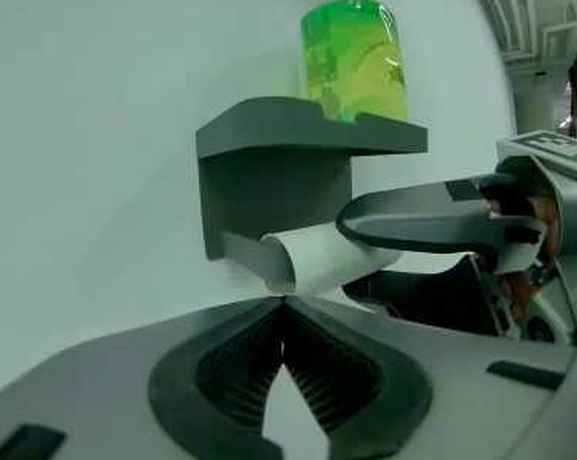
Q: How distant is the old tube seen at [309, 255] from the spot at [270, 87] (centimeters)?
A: 14.7 cm
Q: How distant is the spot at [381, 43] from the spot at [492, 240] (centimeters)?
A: 14.5 cm
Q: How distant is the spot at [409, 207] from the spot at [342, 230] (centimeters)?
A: 3.7 cm
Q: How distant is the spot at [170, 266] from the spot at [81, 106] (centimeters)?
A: 12.4 cm
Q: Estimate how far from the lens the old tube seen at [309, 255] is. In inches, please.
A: 4.6 in
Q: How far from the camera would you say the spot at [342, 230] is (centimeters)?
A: 12.5 cm
